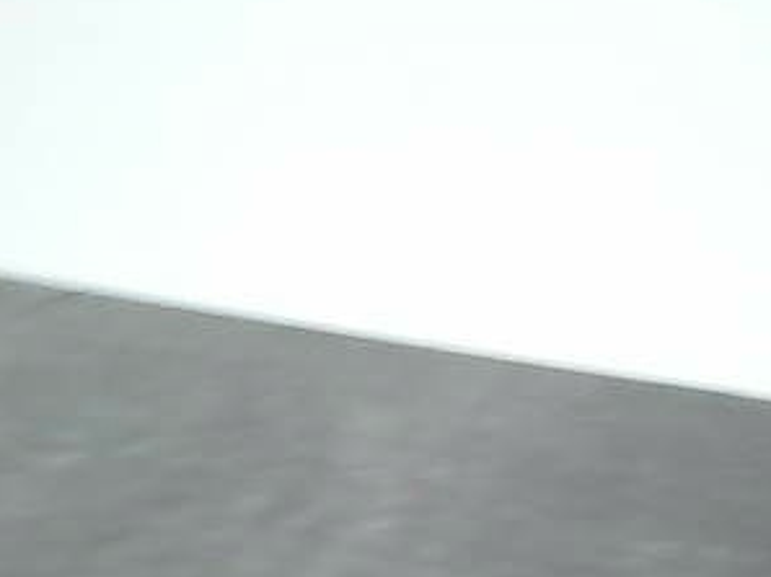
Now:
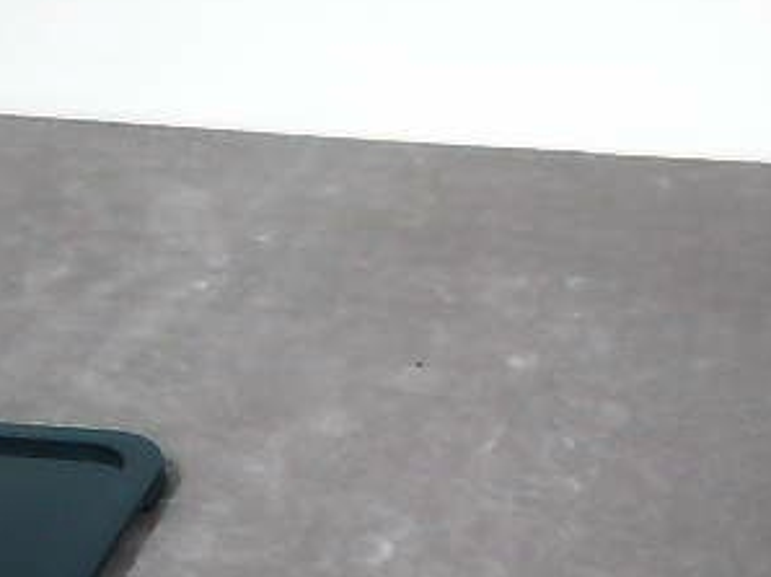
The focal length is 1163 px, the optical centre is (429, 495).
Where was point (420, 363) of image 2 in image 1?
out of view
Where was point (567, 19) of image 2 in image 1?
[732, 277]
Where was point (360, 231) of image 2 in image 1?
[521, 474]
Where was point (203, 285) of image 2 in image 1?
[375, 528]
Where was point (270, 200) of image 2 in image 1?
[442, 430]
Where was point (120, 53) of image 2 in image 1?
[323, 271]
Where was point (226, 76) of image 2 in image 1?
[414, 298]
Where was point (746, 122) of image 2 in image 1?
out of view
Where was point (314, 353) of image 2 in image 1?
out of view
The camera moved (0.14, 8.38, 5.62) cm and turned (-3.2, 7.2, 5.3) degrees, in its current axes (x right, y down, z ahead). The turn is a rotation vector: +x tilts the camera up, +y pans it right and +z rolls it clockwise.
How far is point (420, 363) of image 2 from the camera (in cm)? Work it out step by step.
In image 1: out of view, so can't triangulate
Depth by eye ≈ 46.2 cm
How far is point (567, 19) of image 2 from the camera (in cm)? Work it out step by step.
In image 1: (732, 277)
Lens distortion: small
Without the rotation = (732, 277) rotated by (3.2, -7.2, -5.3) degrees = (559, 195)
Shift in y = 195 - 19 = 176 px
Pixels from centre = 195 - 495 = -300 px
Depth = (focal length · move down - pixels from centre · move ahead) / shift = (1163 · 8.38 - (-300) · 5.62) / 176 = (9745.94 - (-1686)) / 176 = 11431.94 / 176 = 65.0 cm
